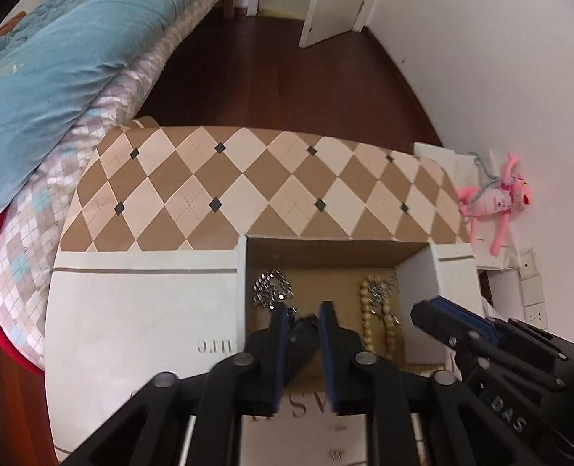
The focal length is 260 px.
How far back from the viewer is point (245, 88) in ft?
3.380

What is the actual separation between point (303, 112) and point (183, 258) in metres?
0.950

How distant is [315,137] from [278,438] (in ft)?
1.212

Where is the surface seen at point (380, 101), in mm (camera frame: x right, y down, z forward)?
(482, -694, 1167)

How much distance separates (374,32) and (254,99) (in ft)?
4.335

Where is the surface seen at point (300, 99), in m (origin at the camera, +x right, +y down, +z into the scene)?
(0.055, -0.602, 1.051)

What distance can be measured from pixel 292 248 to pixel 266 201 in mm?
92

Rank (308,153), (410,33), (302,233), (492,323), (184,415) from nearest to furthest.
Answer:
(184,415)
(492,323)
(302,233)
(308,153)
(410,33)

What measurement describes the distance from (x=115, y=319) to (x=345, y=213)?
285mm

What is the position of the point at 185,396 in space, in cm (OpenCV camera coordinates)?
(-3.2, 5.1, 6.4)

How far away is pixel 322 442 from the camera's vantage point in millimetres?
193

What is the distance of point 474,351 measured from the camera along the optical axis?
0.094 meters

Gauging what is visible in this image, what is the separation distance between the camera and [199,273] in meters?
0.247

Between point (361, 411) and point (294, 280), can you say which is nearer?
point (361, 411)

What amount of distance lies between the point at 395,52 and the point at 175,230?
1726 millimetres

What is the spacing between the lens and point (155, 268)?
241mm

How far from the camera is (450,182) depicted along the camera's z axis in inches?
14.37

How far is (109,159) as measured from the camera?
282 mm

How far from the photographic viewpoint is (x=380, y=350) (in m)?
0.239

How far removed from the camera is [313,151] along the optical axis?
333 millimetres

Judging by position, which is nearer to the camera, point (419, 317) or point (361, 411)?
point (361, 411)

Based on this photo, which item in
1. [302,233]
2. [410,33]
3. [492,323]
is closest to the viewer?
[492,323]
